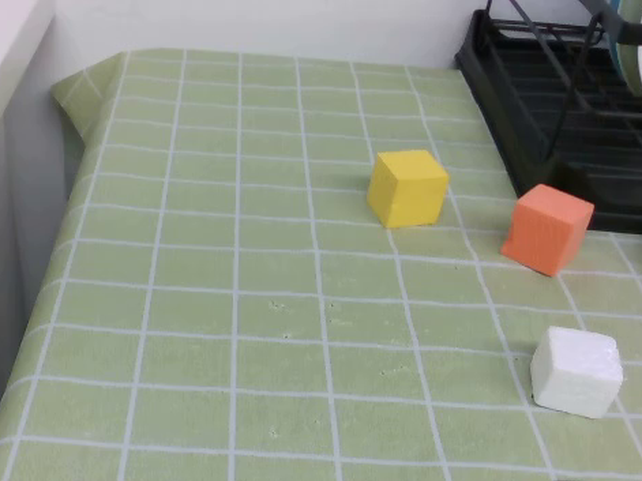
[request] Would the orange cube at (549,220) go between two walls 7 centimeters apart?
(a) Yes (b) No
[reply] (a)
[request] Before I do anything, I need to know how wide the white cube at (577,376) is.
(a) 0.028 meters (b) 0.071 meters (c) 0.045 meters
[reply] (c)
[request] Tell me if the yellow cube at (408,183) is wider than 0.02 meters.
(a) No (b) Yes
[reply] (b)
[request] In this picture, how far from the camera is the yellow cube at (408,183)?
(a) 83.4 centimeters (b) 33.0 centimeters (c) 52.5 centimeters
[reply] (c)
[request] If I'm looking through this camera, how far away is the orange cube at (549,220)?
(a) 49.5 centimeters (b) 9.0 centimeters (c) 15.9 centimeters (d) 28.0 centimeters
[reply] (a)
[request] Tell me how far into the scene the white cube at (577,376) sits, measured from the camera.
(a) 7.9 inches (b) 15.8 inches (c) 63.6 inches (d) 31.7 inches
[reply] (b)
